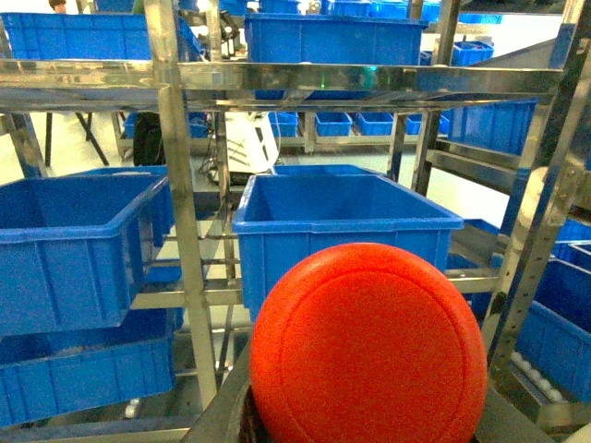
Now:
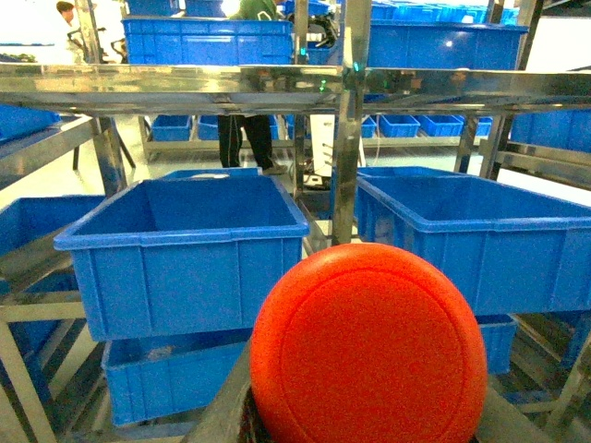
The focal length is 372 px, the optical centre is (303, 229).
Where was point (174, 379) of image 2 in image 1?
[56, 380]
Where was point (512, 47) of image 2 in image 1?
[413, 41]
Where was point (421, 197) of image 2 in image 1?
[322, 196]
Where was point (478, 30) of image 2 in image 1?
[375, 25]
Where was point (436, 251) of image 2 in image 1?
[255, 253]
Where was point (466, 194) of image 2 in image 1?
[370, 193]
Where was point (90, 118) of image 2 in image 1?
[1, 115]
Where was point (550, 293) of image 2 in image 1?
hidden
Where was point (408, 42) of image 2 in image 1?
[302, 37]
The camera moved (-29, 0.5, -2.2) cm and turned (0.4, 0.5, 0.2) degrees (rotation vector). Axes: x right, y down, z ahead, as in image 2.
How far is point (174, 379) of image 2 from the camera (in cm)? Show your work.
Match in image 1: (56, 380)
Lens distortion: small
Corrected for the turn = (56, 380) rotated by (-0.4, -0.5, -0.2) degrees = (51, 385)
Shift in x = 51 - 174 = -123 px
Pixels from centre = 51 - 303 = -252 px
Depth = (focal length × move right - pixels from centre × move ahead) / shift = (372 × (-29) - (-252) × (-2.2)) / (-123) = (-10788 - 554.4) / (-123) = -11342.4 / (-123) = 92.2 cm
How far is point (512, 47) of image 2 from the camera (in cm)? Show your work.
Match in image 1: (413, 41)
Lens distortion: small
Corrected for the turn = (413, 41) rotated by (-0.4, -0.5, -0.2) degrees = (408, 44)
Shift in x = 408 - 512 = -104 px
Pixels from centre = 408 - 303 = 105 px
Depth = (focal length × move right - pixels from centre × move ahead) / shift = (372 × (-29) - 105 × (-2.2)) / (-104) = (-10788 - (-231)) / (-104) = -10557 / (-104) = 101.5 cm
